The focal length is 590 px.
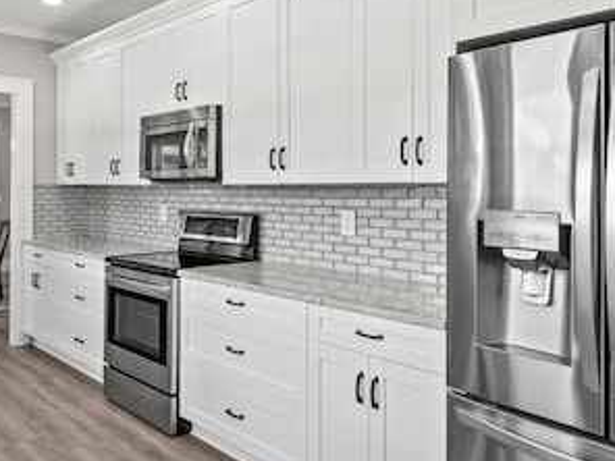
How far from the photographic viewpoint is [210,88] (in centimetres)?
341

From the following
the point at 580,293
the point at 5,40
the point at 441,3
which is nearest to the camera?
the point at 580,293

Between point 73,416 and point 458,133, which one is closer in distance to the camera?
point 458,133

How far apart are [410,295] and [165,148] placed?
1.91 metres

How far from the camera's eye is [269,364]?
8.88 ft

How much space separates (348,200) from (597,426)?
1689mm

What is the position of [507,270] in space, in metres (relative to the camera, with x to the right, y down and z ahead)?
(0.56, 0.11, 1.82)

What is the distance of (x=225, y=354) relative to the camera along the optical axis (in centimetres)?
292

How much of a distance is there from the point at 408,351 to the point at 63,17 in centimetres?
387

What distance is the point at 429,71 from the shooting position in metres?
2.46

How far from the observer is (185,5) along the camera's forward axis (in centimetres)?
349

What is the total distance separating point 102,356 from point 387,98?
8.21ft

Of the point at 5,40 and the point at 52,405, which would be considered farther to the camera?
the point at 5,40

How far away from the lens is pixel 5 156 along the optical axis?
340 inches

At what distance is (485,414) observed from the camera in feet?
6.26

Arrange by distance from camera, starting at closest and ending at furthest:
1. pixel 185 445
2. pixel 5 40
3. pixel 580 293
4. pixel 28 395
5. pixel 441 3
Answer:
pixel 580 293 → pixel 441 3 → pixel 185 445 → pixel 28 395 → pixel 5 40

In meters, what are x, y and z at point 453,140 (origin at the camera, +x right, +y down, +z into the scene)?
(0.45, -0.29, 1.94)

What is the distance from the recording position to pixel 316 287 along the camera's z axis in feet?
8.87

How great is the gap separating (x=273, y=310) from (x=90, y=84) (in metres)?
2.84

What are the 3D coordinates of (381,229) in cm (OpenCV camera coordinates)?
(34, -1, 301)

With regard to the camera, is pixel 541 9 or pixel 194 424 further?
pixel 194 424

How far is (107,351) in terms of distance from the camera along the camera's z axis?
3645 mm

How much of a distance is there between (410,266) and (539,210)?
1.17 metres
